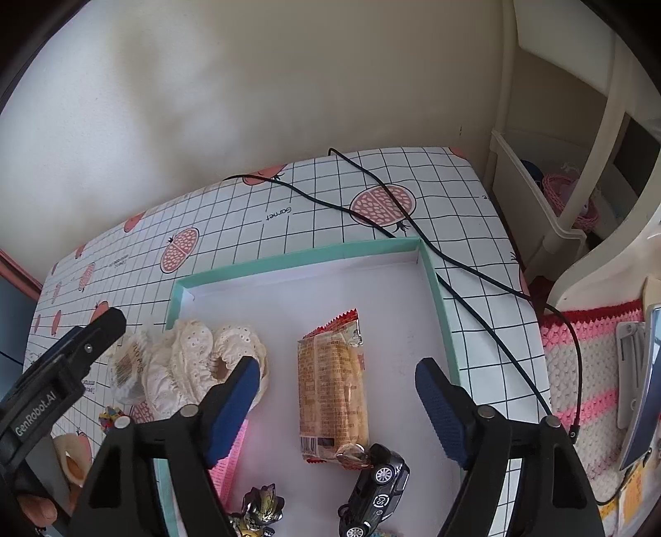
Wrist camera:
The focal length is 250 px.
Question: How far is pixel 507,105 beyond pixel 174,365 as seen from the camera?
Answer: about 3 inches

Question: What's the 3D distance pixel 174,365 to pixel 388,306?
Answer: about 6 inches

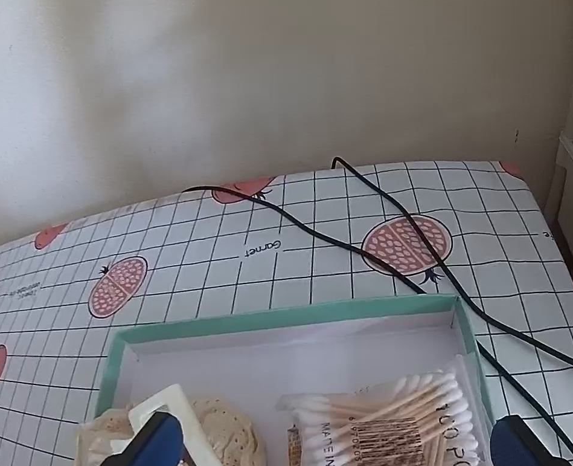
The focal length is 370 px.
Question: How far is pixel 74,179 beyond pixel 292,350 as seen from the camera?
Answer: about 10 inches

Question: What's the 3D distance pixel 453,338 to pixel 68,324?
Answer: about 13 inches

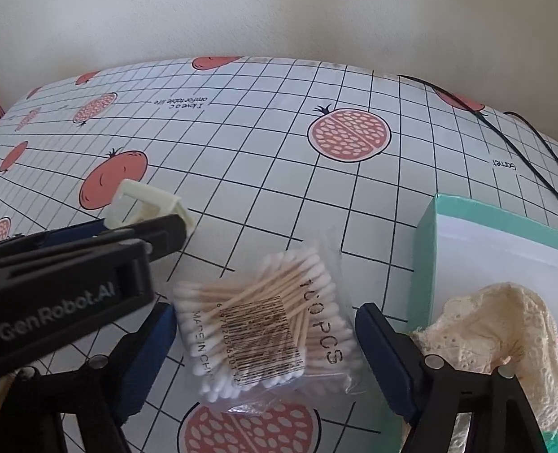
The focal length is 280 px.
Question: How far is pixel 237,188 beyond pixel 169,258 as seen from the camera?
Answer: about 1 inch

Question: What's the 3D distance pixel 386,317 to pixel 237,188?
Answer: about 5 inches

